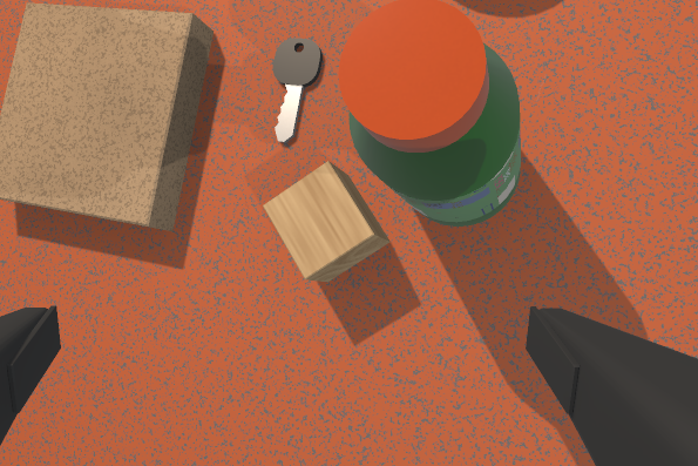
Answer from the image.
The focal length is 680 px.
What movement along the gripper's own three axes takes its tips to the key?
To get to the key: 0.0 centimeters to the right, 1.5 centimeters up and 17.0 centimeters forward.

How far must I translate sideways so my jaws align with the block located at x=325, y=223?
1.0 centimeters to the right, more or less.

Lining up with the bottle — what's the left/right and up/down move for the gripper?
It needs 2.8 centimeters to the right and 2.6 centimeters up.

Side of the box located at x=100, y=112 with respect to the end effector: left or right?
Left, that's it.

